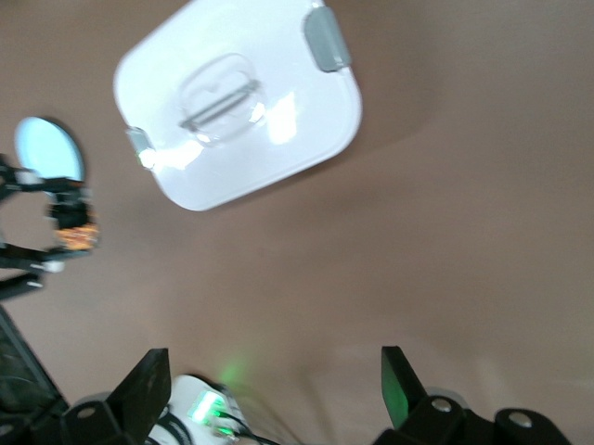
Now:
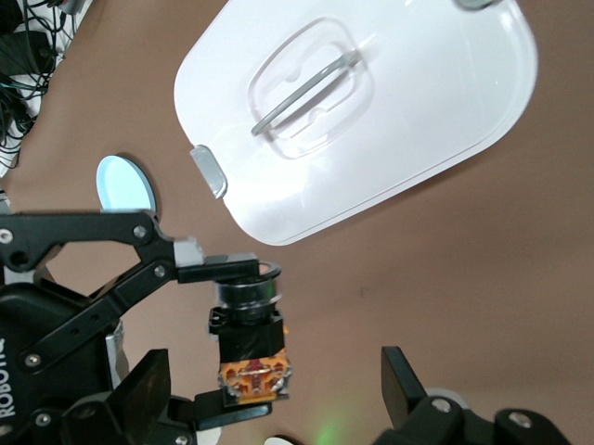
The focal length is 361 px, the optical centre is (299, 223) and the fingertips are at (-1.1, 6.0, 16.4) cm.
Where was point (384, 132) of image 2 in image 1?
[272, 137]
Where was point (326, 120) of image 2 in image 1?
[234, 123]
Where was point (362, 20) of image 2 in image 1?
[261, 61]
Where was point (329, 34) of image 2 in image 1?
[239, 65]
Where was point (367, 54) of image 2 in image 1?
[263, 84]
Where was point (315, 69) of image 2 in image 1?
[228, 88]
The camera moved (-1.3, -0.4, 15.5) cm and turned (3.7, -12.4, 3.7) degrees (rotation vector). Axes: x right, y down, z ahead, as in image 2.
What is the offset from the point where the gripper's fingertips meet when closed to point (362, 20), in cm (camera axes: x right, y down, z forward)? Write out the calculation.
Match in image 1: (261, 61)
Lens distortion: small
Corrected for the turn = (261, 61) rotated by (-3.7, 12.4, -3.7) degrees = (330, 89)
Shift in y = 89 - 20 = 69 px
Pixels from centre = 89 - 223 = -134 px
Depth = (focal length * move down - pixels from centre * move ahead) / shift = (361 * (-0.4) - (-134) * 15.5) / 69 = (-144.4 - (-2077)) / 69 = 1932.6 / 69 = 28.0 cm
Right of the camera: about 5.0 cm
Down from the camera: about -15.9 cm
Offset = (right, down, depth) - fingertips = (5.0, -15.9, 28.0) - (-1.1, 6.0, 16.4) = (6.1, -21.9, 11.6) cm
Is that point where the fingertips would close? no
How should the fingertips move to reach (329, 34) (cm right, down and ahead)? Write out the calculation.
Match in image 1: (239, 65)
Lens distortion: small
Corrected for the turn = (239, 65) rotated by (-3.7, 12.4, -3.7) degrees = (309, 96)
Shift in y = 96 - 34 = 62 px
Pixels from centre = 96 - 223 = -127 px
Depth = (focal length * move down - pixels from centre * move ahead) / shift = (361 * (-0.4) - (-127) * 15.5) / 62 = (-144.4 - (-1968.5)) / 62 = 1824.1 / 62 = 29.4 cm
Right of the camera: about 2.5 cm
Down from the camera: about -15.6 cm
Offset = (right, down, depth) - fingertips = (2.5, -15.6, 29.4) - (-1.1, 6.0, 16.4) = (3.6, -21.6, 13.0) cm
Is that point where the fingertips would close? no
